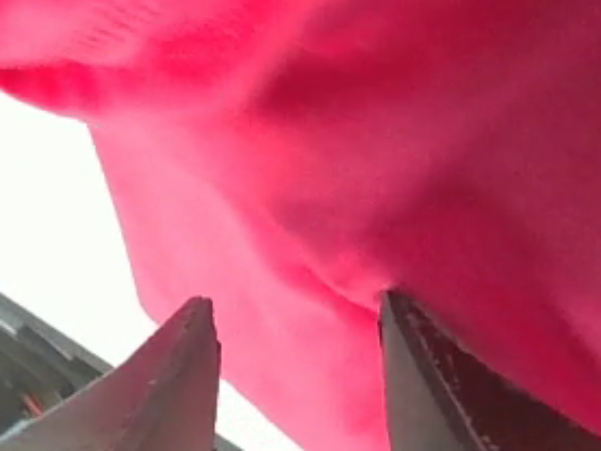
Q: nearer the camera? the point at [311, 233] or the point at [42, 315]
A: the point at [311, 233]
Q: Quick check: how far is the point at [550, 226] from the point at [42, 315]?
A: approx. 15.3in
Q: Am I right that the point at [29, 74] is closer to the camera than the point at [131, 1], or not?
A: no
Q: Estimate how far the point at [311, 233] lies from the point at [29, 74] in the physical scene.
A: approx. 2.4in
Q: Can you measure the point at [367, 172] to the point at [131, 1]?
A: approx. 1.8in
